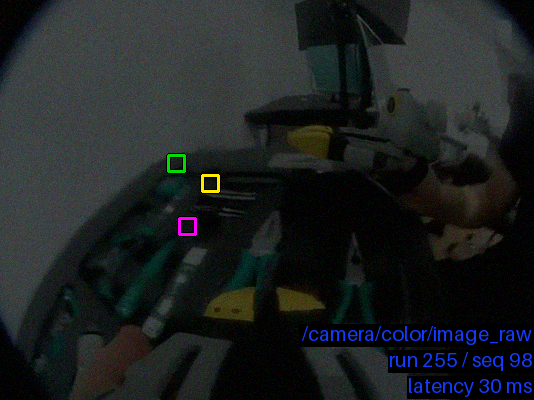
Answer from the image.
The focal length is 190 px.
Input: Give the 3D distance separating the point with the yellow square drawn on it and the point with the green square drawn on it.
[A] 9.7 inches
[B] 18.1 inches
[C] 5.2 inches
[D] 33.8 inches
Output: A
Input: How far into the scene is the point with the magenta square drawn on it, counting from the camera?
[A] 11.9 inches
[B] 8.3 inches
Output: B
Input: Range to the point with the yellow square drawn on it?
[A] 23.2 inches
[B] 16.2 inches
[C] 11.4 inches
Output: C
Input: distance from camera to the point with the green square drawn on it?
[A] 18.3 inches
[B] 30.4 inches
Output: A
